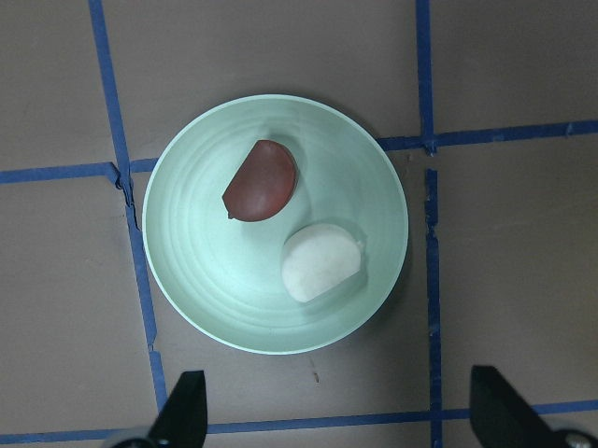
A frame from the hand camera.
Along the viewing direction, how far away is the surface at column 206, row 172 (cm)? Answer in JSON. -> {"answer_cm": 33.6}
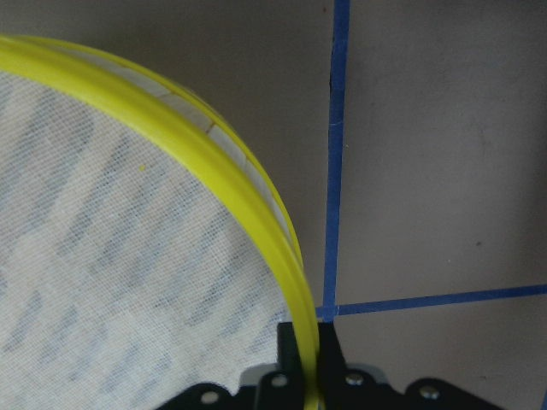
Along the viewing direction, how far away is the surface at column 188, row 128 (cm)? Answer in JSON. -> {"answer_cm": 9.9}
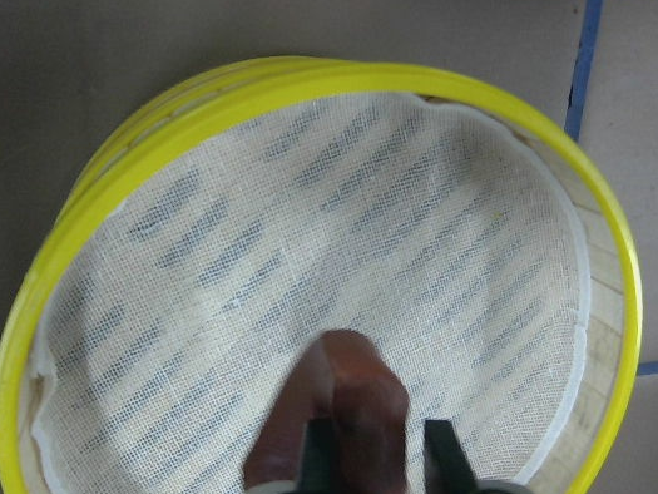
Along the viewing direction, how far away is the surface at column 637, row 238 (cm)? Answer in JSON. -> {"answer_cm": 36.1}
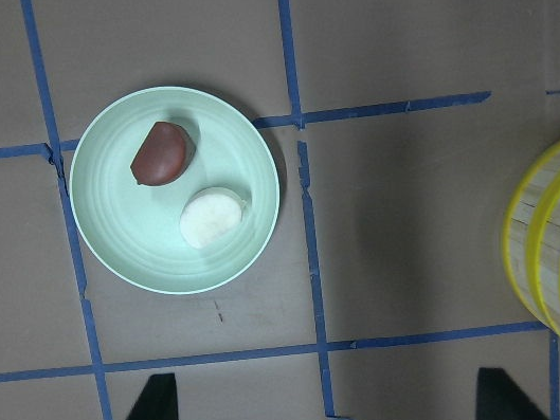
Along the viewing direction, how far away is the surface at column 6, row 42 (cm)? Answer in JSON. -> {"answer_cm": 47.3}
